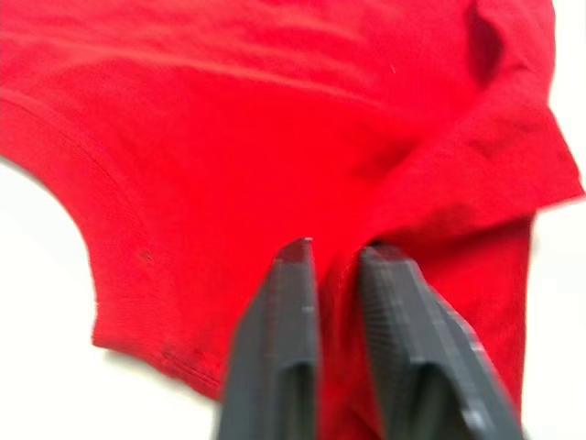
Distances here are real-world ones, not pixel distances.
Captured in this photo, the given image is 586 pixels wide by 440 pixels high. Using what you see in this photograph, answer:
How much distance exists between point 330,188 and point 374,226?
36 mm

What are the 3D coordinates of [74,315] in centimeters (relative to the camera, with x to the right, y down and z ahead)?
(-7.1, 3.1, 11.6)

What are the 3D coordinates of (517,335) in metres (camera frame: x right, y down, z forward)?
(0.065, 0.034, 0.103)

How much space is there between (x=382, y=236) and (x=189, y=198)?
0.235 ft

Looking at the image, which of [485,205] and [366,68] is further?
[366,68]

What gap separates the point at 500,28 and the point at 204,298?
16.0 cm

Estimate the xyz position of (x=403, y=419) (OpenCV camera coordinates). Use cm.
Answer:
(1.9, 3.5, 6.3)

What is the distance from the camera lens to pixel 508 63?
0.14 m

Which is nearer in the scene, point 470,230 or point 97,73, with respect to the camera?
point 470,230

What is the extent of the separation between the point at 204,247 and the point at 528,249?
10.3 cm

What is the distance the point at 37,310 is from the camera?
11.7cm

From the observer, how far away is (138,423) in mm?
103

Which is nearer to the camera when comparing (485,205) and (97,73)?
(485,205)

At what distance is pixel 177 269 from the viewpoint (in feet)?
0.38

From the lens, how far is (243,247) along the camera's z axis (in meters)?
0.12

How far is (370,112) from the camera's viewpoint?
135mm

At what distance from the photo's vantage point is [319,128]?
13.4cm

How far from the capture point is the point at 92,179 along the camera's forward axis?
133 mm

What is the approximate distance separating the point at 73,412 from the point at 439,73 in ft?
0.58

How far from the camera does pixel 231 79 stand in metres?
0.14

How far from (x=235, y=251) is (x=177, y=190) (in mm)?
34
